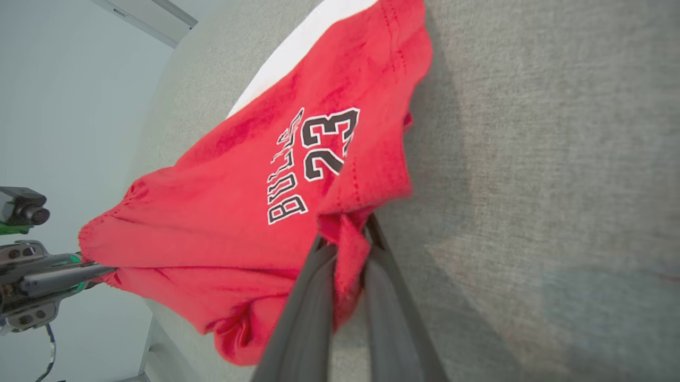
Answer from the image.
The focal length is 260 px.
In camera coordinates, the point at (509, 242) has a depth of 8.3 centimeters.
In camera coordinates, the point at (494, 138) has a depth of 9.2 centimeters.
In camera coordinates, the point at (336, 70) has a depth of 13.0 centimeters.
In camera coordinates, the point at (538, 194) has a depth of 8.1 centimeters.
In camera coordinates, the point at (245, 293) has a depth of 14.5 centimeters.
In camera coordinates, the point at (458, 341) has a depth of 8.8 centimeters.
